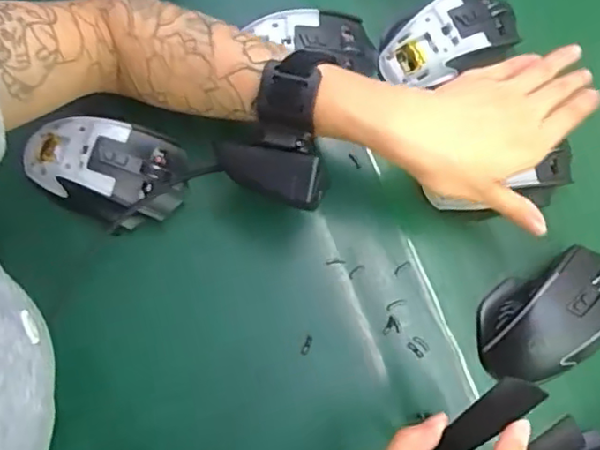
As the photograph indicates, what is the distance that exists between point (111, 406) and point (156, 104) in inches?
8.18

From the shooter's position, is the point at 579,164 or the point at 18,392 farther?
the point at 579,164

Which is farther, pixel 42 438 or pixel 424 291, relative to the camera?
pixel 424 291

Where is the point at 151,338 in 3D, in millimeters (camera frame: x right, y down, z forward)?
(-103, 79, 411)

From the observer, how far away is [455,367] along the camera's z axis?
0.431 metres

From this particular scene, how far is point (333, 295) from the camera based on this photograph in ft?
1.413

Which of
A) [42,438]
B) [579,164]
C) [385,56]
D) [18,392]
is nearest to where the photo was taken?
[18,392]

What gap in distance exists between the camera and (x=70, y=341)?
39.0 cm

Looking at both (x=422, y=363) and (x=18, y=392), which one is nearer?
(x=18, y=392)

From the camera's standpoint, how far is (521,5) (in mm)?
764

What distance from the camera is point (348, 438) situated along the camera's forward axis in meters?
0.415

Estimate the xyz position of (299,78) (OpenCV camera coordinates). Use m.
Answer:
(0.000, -0.087, 0.354)

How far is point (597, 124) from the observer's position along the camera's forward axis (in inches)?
31.63

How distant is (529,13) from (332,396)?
592 mm

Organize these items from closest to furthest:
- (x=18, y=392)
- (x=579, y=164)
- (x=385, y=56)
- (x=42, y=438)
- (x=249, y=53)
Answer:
(x=18, y=392) < (x=42, y=438) < (x=249, y=53) < (x=385, y=56) < (x=579, y=164)

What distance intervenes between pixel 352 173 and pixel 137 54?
0.654 feet

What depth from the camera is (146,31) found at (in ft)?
1.229

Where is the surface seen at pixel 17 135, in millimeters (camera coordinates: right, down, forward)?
(-203, -64, 425)

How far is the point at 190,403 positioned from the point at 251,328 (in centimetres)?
6.6

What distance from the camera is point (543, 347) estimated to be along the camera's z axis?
16.15 inches

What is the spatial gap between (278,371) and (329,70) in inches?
8.24

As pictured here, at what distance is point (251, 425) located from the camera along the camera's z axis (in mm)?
415
